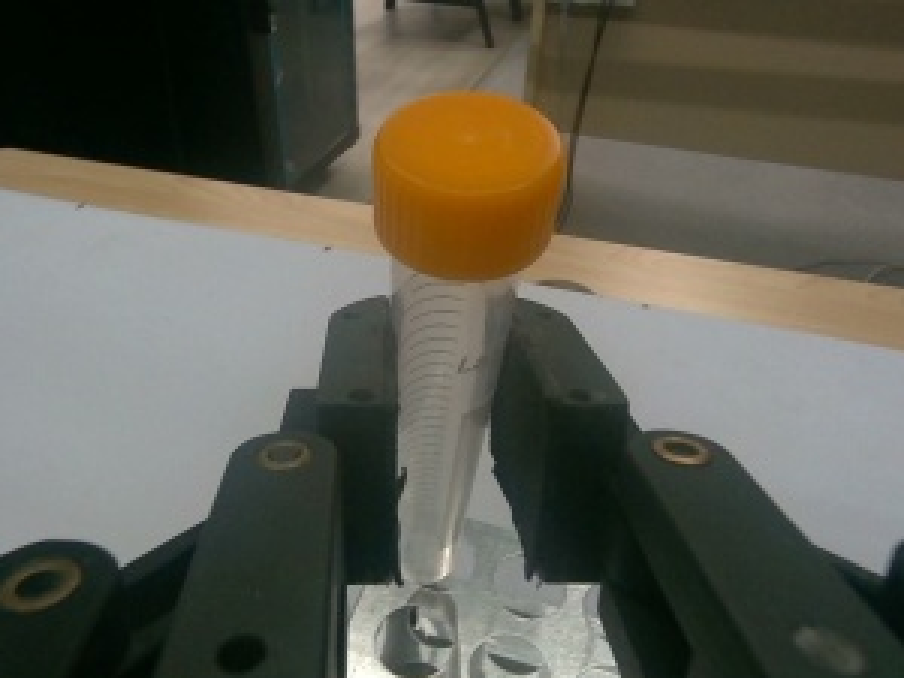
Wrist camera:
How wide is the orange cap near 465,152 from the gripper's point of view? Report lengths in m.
I'd put it at 0.019 m.
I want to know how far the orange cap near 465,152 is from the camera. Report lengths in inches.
I'd estimate 2.6 in.
